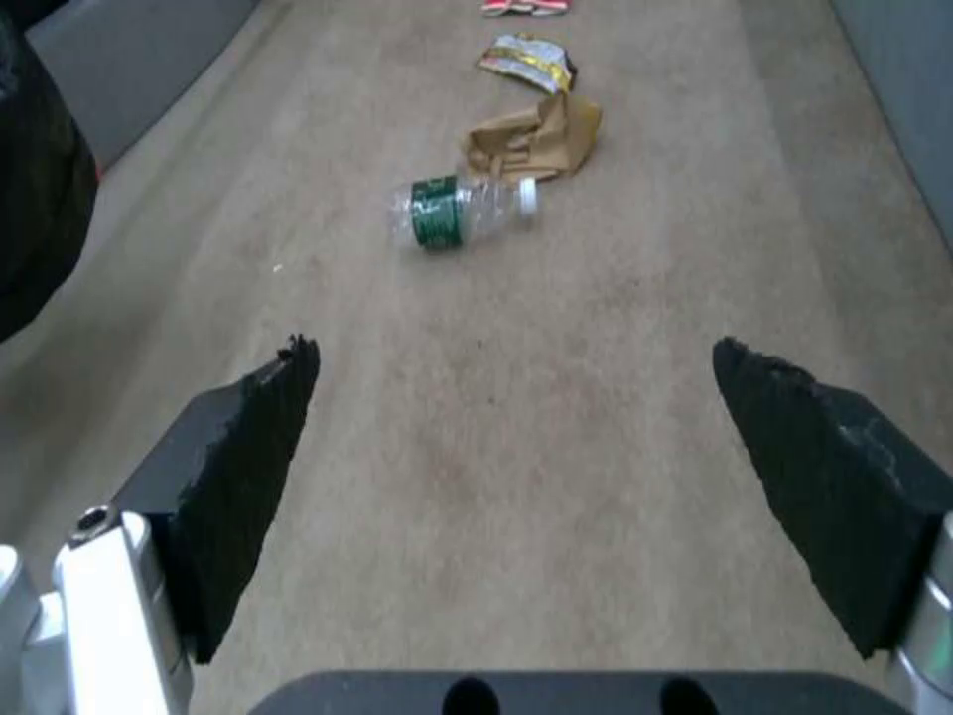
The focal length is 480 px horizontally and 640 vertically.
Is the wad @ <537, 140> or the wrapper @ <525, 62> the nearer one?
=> wad
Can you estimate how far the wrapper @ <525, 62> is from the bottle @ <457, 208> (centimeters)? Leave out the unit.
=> 31.8
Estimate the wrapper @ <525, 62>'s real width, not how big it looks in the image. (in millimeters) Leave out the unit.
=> 67
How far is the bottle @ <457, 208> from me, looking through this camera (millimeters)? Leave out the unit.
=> 551
